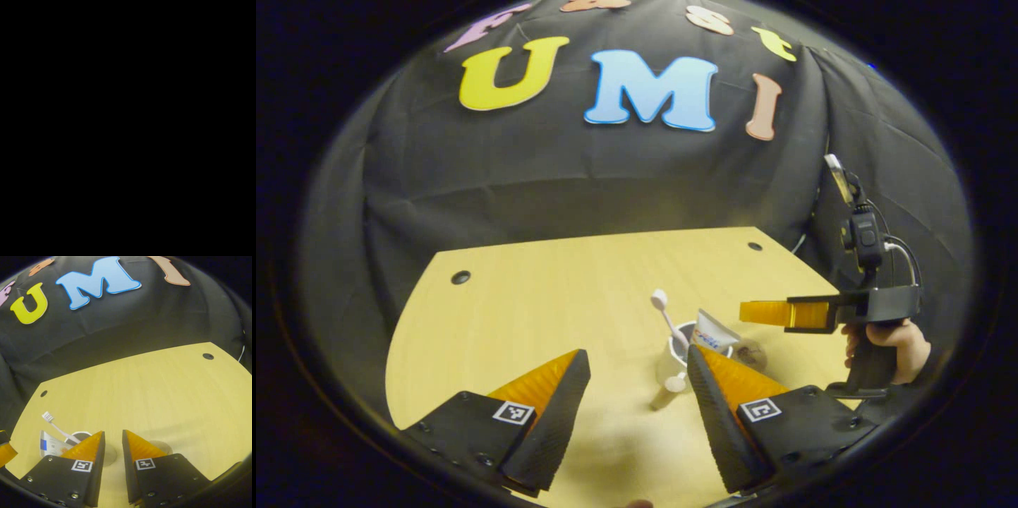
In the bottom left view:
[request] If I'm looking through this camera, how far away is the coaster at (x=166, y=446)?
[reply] About 18.2 centimeters from the camera.
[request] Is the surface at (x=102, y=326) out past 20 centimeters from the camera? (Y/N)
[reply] Y
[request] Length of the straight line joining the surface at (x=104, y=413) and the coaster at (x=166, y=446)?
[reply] Roughly 19.6 centimeters in a straight line.
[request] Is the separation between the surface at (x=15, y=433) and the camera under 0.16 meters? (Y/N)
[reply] N
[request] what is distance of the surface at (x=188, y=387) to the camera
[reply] That's 29.1 centimeters.
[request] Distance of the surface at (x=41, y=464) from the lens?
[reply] Somewhere near 4.6 centimeters.
